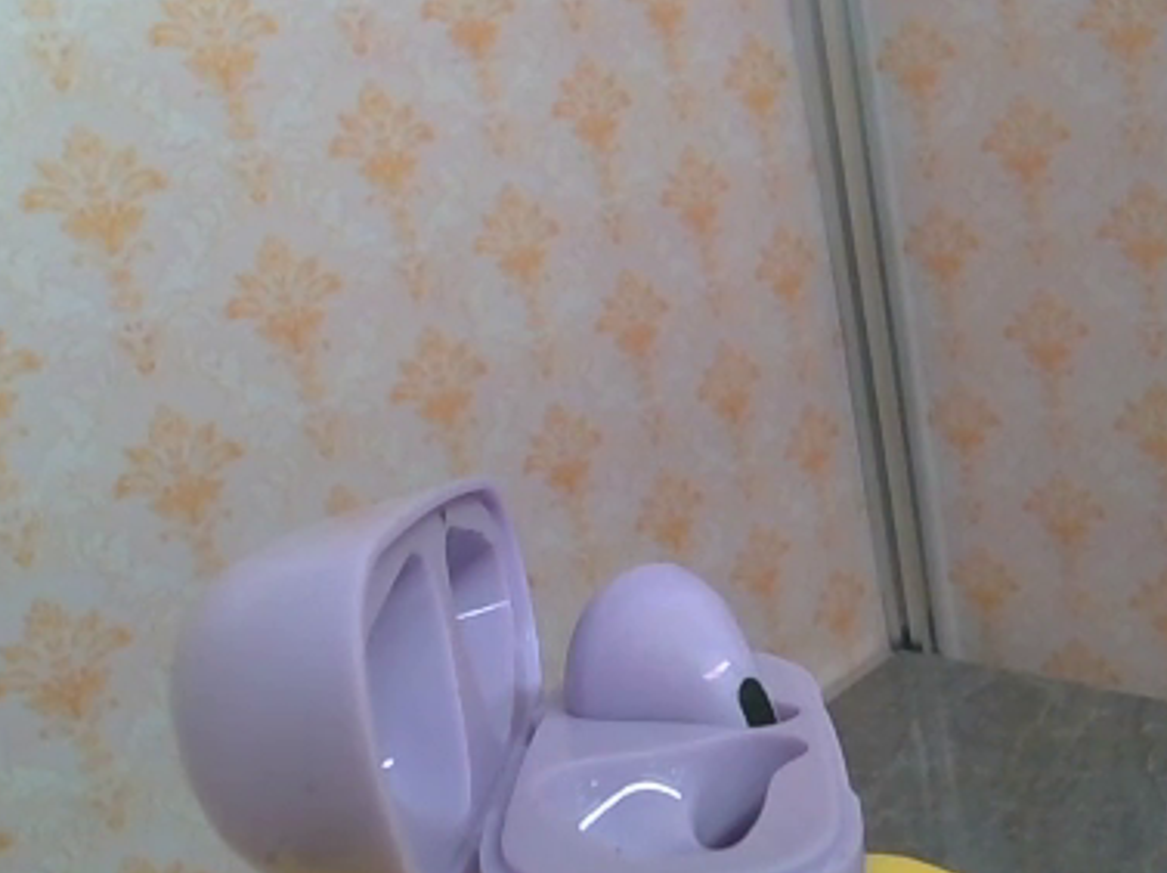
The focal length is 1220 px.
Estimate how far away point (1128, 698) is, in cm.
75.4
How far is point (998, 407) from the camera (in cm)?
83.4
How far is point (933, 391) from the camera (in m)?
0.867
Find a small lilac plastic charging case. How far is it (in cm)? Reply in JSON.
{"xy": [660, 871], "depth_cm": 5.7}
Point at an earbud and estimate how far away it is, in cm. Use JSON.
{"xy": [660, 651], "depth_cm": 8.0}
